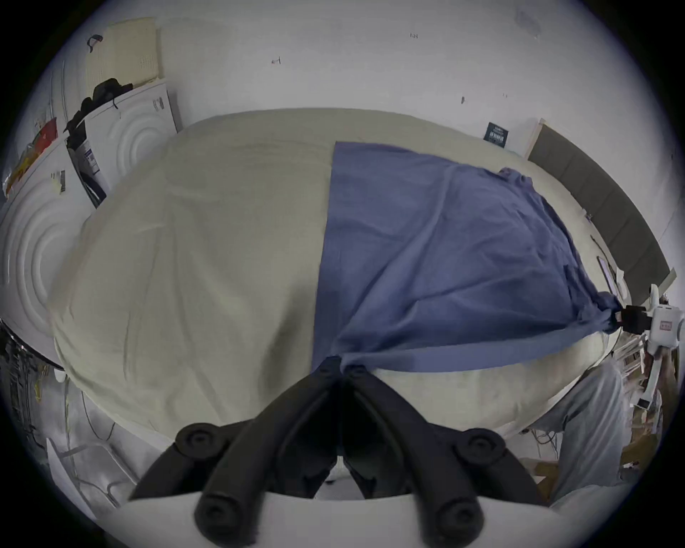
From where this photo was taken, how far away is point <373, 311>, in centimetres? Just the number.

17.8

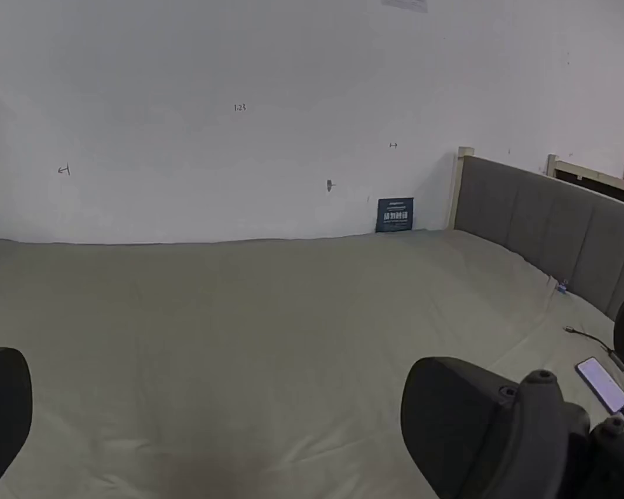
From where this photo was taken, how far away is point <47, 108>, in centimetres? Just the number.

79.9

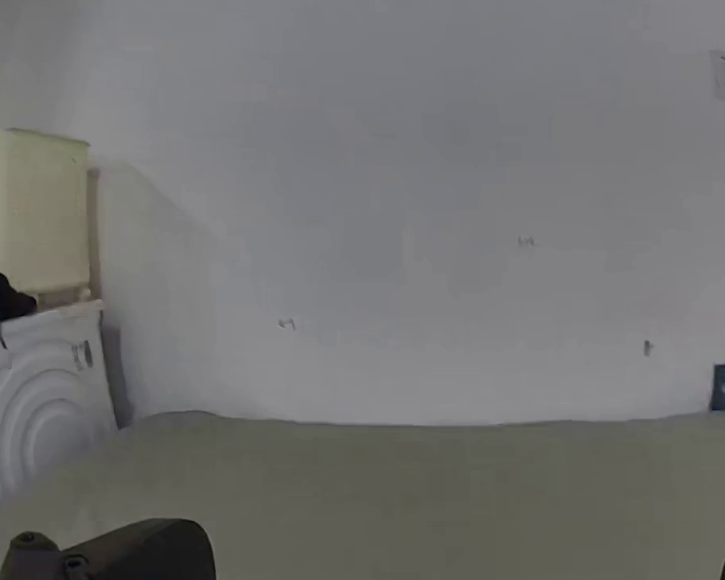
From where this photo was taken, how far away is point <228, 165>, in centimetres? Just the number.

125.7

